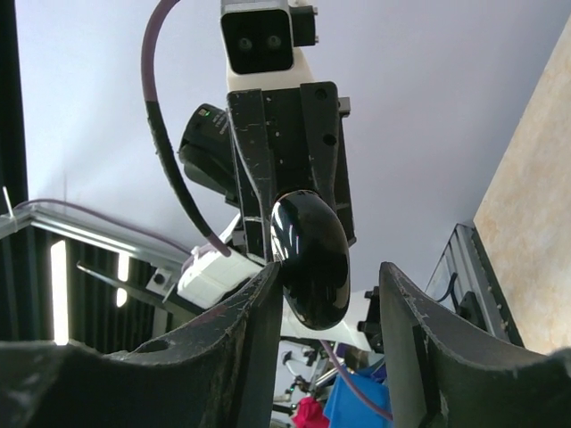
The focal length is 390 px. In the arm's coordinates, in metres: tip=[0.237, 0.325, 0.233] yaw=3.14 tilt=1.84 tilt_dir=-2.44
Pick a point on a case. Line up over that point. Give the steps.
Case: pixel (310, 259)
Where the gripper would land: right of the image
Offset right in the image: about 0.002 m
Offset up in the image: about -0.009 m
Image right, in the arm's axes = (cos(yaw), sin(yaw)) = (cos(3.14), sin(3.14)) = (-1.000, 0.002)
Image up, in the arm's axes = (-sin(yaw), cos(yaw)) = (-0.002, -1.000)
Move = offset right * image right + offset up * image up = 0.002 * (-1.000, 0.002) + (-0.009) * (-0.002, -1.000) = (-0.002, 0.009) m
Goal = tip + move = (0.237, 0.325) + (-0.002, 0.009) = (0.235, 0.334) m
Length of the move = sqrt((-0.002)^2 + 0.009^2) = 0.009 m
Lined up already (within 0.02 m)? 0.009 < 0.02, so yes
